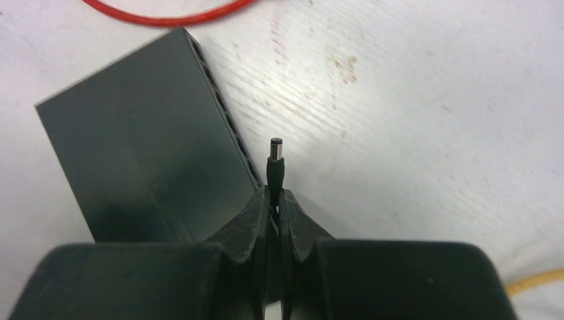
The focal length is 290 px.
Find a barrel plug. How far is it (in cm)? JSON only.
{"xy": [275, 155], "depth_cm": 13.5}
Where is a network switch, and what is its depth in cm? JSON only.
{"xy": [146, 173], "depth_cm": 16.0}
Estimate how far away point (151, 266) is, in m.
0.032
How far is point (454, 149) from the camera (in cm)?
16.4
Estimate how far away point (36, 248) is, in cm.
19.7
